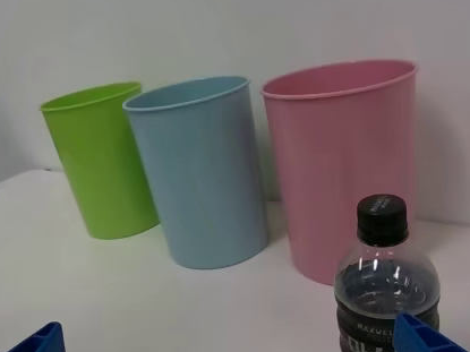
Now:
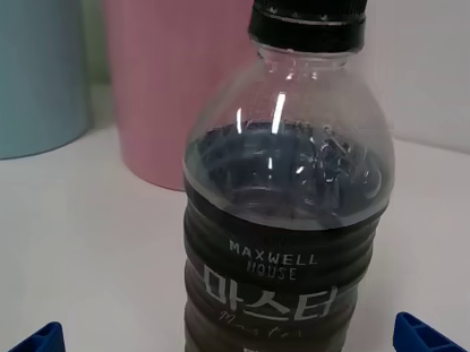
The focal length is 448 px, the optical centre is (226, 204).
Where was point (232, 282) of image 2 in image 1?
[361, 343]
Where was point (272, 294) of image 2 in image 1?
[381, 349]
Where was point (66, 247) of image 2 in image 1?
[264, 326]
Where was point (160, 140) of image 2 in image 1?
[318, 254]
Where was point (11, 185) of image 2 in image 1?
[224, 286]
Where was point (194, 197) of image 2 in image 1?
[339, 303]
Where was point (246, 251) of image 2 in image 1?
[365, 329]
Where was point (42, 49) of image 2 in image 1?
[239, 198]
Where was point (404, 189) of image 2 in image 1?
out of view
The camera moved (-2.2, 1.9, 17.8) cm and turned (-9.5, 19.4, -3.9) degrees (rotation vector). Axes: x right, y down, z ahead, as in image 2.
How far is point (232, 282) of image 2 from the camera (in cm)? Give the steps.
Match in image 1: (361, 343)
Lens distortion: small
Corrected for the turn = (361, 343) rotated by (9.5, -19.4, 3.9) degrees = (197, 264)
Shift in x = 197 - 232 = -35 px
Pixels from centre = 197 - 226 = -29 px
Depth = (focal length × move right - pixels from centre × move ahead) / shift = (448 × (-2.2) - (-29) × 17.8) / (-35) = (-985.6 - (-516.2)) / (-35) = -469.4 / (-35) = 13.4 cm
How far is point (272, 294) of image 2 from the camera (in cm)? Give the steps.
Match in image 1: (381, 349)
Lens distortion: small
Corrected for the turn = (381, 349) rotated by (9.5, -19.4, 3.9) degrees = (214, 269)
Shift in x = 214 - 272 = -58 px
Pixels from centre = 214 - 226 = -12 px
Depth = (focal length × move right - pixels from centre × move ahead) / shift = (448 × (-2.2) - (-12) × 17.8) / (-58) = (-985.6 - (-213.6)) / (-58) = -772 / (-58) = 13.3 cm
